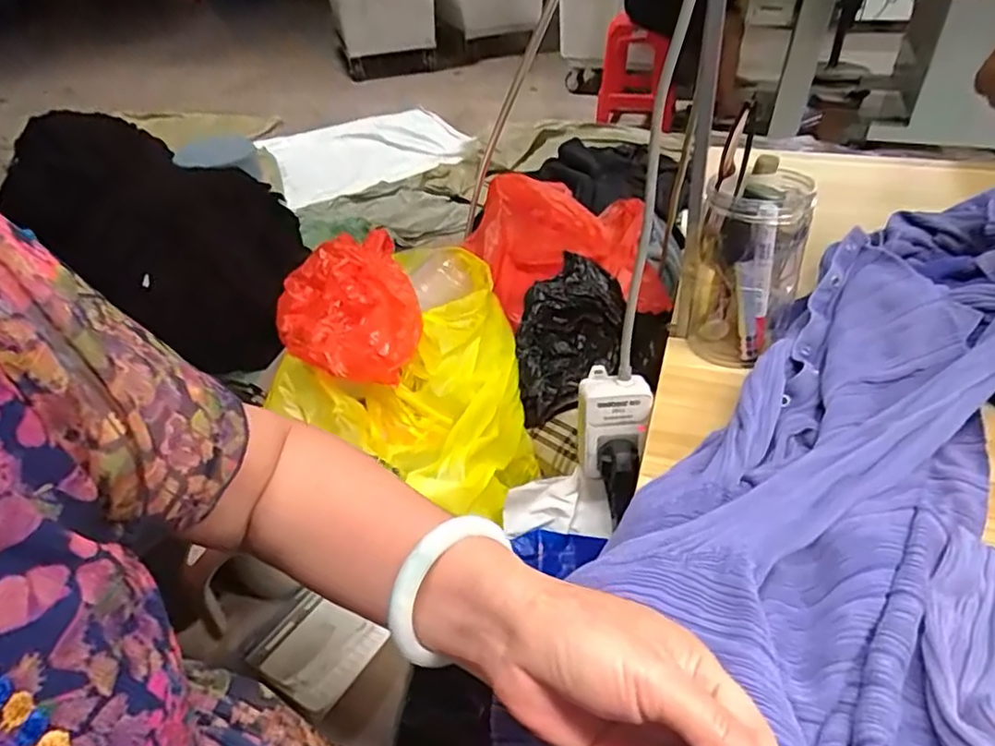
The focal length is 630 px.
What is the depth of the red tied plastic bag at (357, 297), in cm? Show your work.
Edge pixels: (374, 228), (375, 383)
Actual size ≈ 16.1 cm
Apparent size = √((375 - 374)² + (383 - 228)²) = 155 px
Distance = focal length · actual size / apparent size = 630 · 16.1 / 155 = 65.4 cm
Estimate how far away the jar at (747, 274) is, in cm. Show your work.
Edge pixels: (773, 157), (716, 364)
Actual size ≈ 18.8 cm
Apparent size = √((773 - 716)² + (364 - 157)²) = 215 px
Distance = focal length · actual size / apparent size = 630 · 18.8 / 215 = 55.1 cm
